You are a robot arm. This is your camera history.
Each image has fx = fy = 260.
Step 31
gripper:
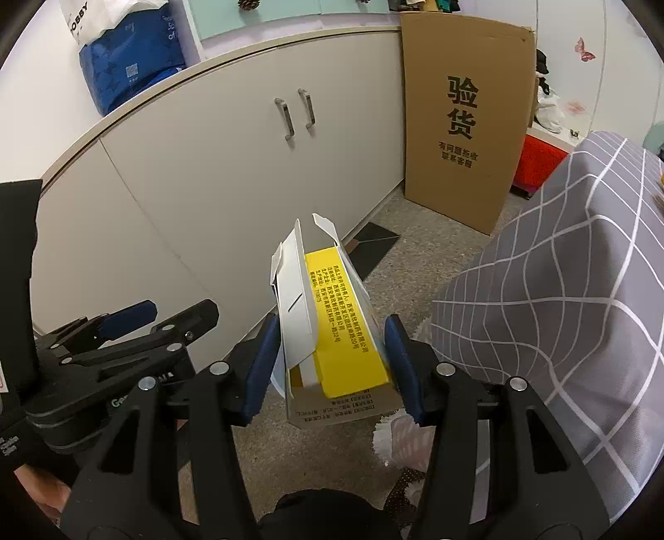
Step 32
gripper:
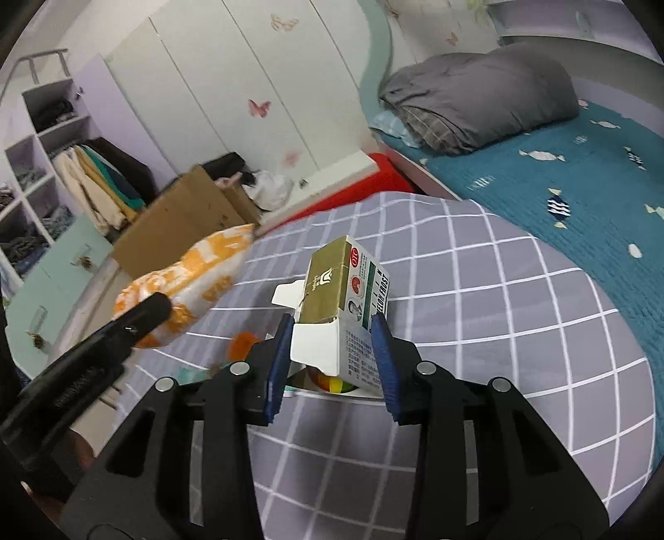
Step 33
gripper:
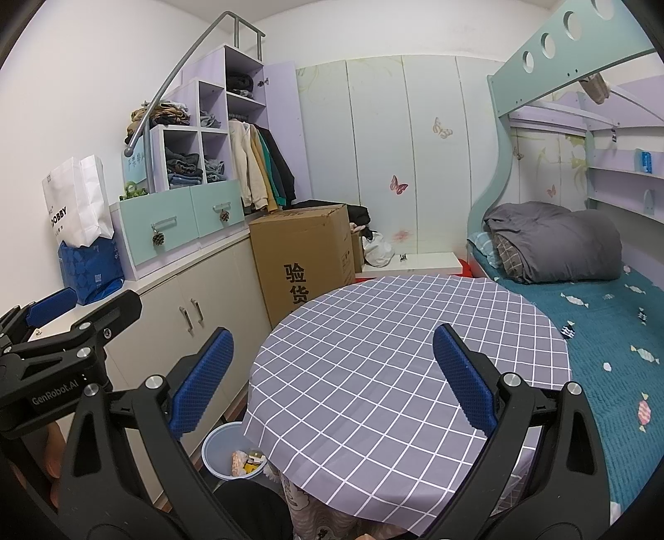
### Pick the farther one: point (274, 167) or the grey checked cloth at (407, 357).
Point (274, 167)

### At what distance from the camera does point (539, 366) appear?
26.9 centimetres

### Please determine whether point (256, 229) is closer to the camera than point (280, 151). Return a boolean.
True

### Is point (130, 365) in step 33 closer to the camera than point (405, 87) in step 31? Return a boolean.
True

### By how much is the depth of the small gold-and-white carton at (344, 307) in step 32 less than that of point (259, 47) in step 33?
136.2 centimetres

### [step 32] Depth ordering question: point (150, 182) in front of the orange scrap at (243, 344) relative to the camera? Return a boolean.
False

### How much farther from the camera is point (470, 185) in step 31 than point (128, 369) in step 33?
30.4 centimetres

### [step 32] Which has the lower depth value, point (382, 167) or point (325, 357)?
Point (325, 357)

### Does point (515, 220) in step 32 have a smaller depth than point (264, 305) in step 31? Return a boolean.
True

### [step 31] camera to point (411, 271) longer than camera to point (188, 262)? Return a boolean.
True

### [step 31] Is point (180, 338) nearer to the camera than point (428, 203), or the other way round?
Point (180, 338)

